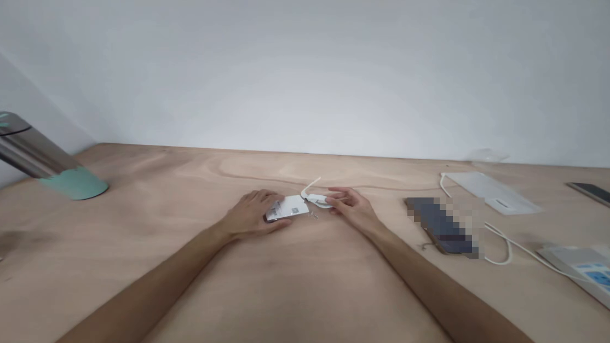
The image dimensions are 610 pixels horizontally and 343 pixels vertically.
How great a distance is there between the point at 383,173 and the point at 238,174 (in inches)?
17.32

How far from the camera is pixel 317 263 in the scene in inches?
11.97

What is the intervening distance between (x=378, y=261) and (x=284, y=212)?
0.668 ft

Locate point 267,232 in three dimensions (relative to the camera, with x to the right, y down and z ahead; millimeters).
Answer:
(-71, 151, 322)

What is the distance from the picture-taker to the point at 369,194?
46.5 centimetres

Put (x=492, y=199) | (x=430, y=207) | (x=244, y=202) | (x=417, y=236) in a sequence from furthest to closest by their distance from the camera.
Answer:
(x=492, y=199)
(x=430, y=207)
(x=417, y=236)
(x=244, y=202)

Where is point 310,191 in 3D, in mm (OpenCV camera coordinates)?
(13, 67, 449)

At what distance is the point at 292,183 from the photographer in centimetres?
47.2

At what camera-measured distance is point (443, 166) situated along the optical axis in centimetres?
64.8

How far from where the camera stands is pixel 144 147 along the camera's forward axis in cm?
53.3

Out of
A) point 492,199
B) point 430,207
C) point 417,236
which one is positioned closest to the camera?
point 417,236

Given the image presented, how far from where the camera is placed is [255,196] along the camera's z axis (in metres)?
0.352

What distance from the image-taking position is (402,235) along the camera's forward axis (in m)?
0.383

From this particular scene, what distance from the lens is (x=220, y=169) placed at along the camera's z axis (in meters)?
0.481

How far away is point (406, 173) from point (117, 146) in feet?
3.087

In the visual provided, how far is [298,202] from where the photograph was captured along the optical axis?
0.391 meters

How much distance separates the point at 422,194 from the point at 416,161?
0.795 feet

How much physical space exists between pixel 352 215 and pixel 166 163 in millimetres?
530

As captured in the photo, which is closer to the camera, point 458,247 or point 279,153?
point 458,247

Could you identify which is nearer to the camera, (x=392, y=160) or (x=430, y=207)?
(x=430, y=207)

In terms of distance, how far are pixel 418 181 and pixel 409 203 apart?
0.432 feet

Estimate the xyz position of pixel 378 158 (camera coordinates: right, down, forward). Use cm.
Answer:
(27.0, -6.2, 65.5)

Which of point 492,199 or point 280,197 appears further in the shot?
point 492,199
